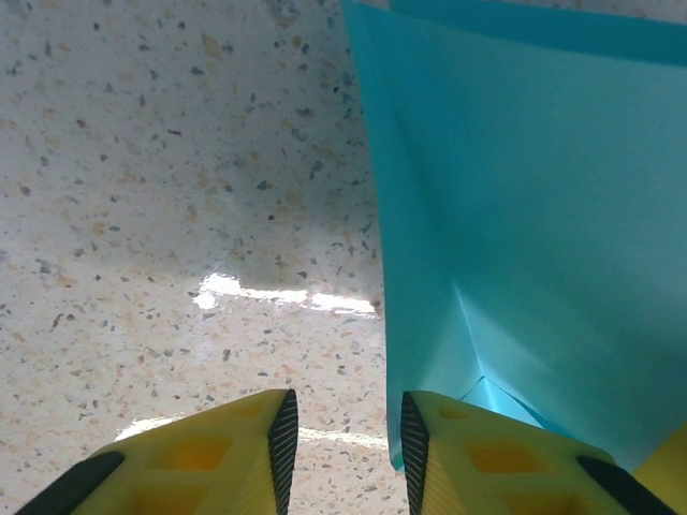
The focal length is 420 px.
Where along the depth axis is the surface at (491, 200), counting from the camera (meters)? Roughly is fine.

0.11 m.

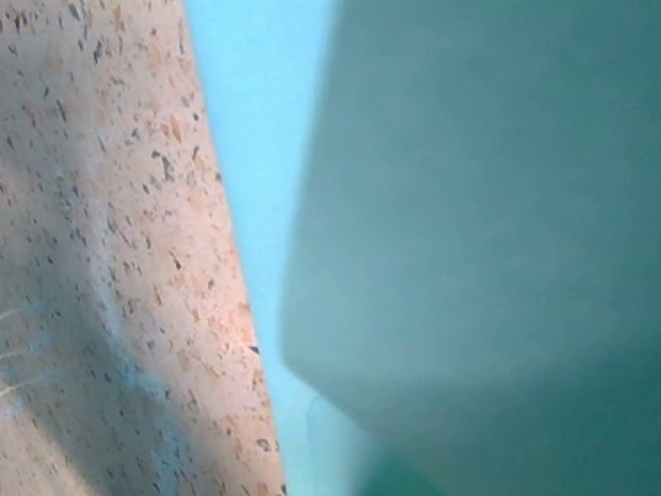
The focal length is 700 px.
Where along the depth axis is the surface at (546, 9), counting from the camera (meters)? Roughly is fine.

0.05 m.

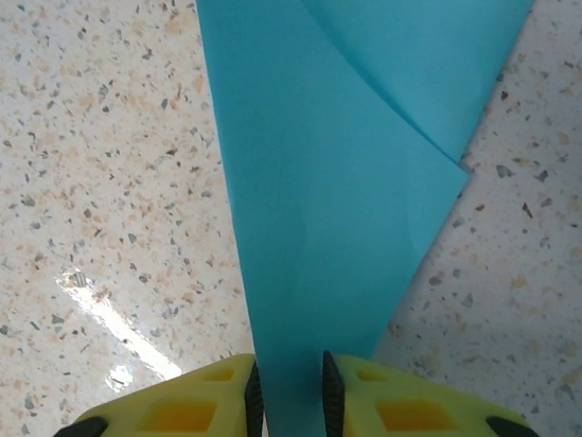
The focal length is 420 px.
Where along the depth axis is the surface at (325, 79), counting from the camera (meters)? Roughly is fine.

0.12 m.

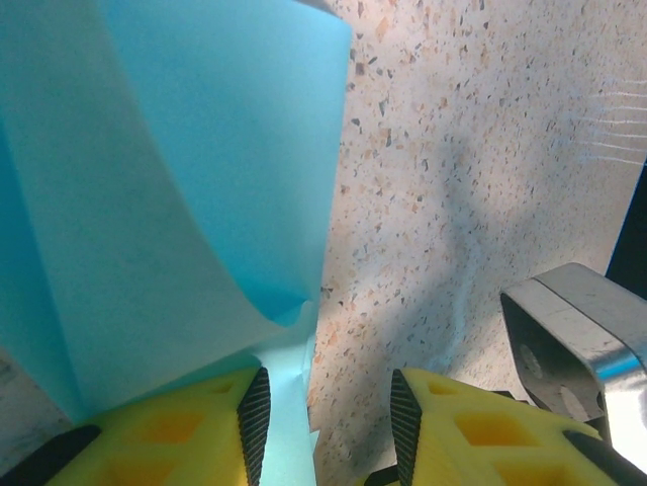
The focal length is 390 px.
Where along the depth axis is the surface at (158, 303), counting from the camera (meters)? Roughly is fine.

0.07 m.

